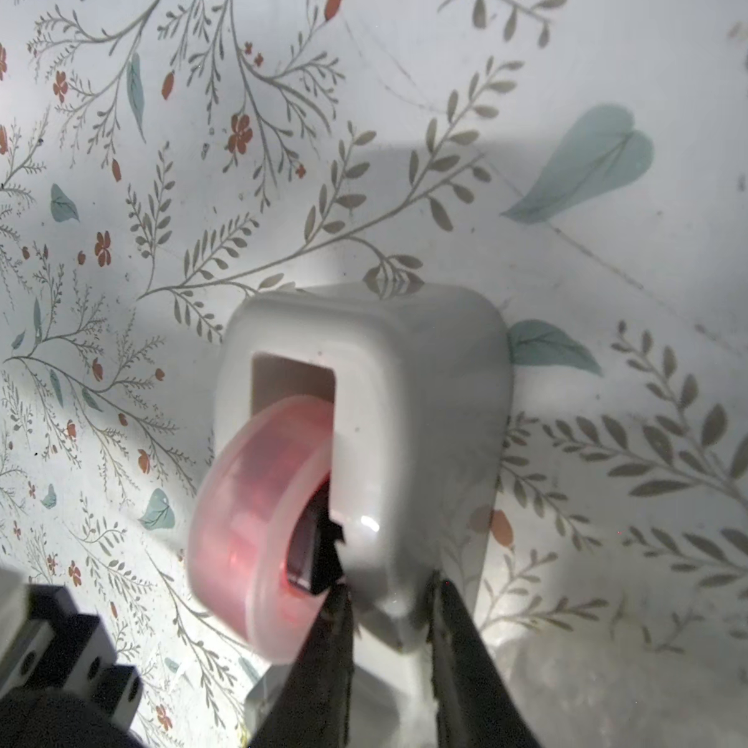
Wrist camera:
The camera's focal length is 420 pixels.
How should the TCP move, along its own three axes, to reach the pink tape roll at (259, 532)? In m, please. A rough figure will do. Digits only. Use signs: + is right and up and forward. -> -0.03, +0.03, -0.01
